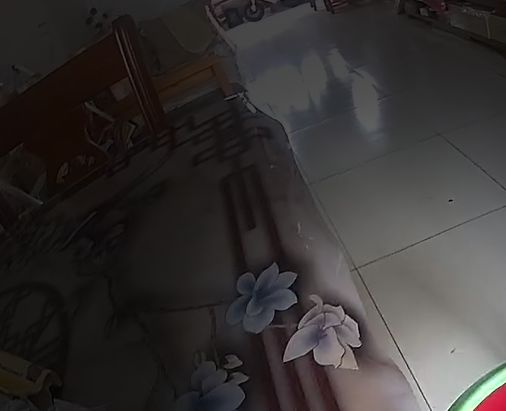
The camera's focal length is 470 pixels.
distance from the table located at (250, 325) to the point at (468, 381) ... 0.87 m
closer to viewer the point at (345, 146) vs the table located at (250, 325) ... The table located at (250, 325)
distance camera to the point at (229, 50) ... 3.80 m
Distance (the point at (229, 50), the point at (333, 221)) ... 2.59 m
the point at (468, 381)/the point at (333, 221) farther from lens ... The point at (333, 221)
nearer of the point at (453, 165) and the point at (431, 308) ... The point at (431, 308)
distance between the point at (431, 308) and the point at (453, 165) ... 0.72 m
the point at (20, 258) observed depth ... 0.65 m
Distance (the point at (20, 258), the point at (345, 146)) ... 1.68 m
